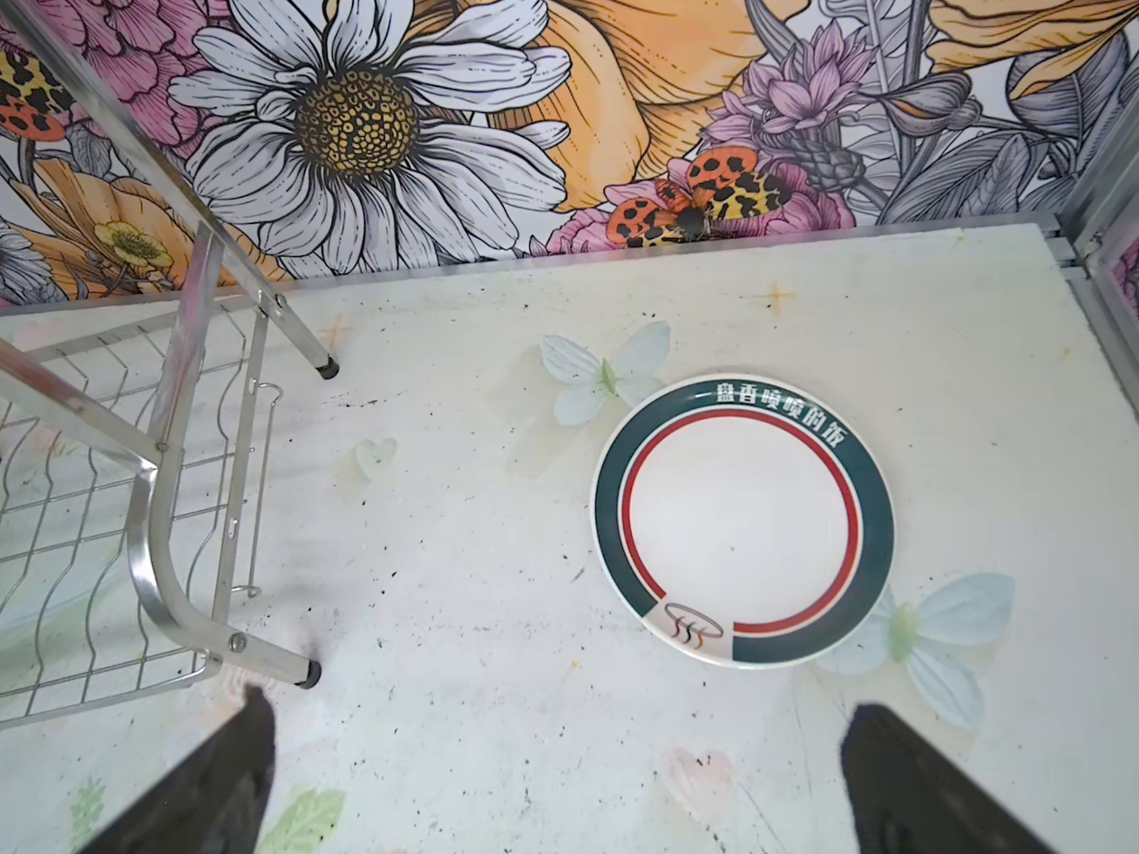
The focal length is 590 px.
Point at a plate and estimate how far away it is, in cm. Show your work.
Location: (742, 498)
Edges: (593, 520), (892, 520)
Size in pixels = 892 − 593 = 299 px
Real size ≈ 17.8 cm
Distance from the camera = focal length × real size ÷ size in pixels = 590 × 17.8 ÷ 299 = 35.1 cm
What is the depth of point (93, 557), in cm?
44.7
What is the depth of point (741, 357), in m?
0.439
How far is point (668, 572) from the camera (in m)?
0.363
